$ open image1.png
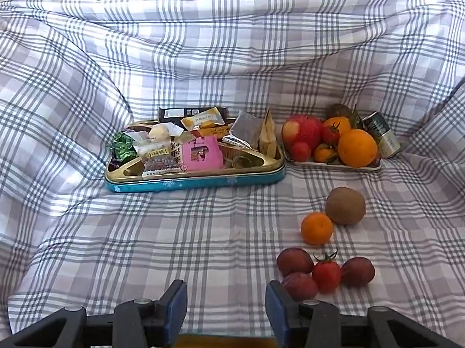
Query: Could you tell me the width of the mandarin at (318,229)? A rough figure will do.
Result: Around 4 centimeters
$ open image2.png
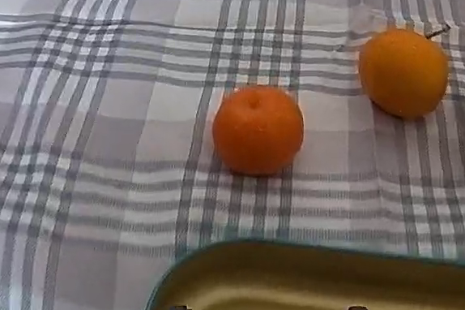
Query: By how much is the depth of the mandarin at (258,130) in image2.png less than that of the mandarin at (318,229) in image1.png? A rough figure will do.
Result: 14 centimeters
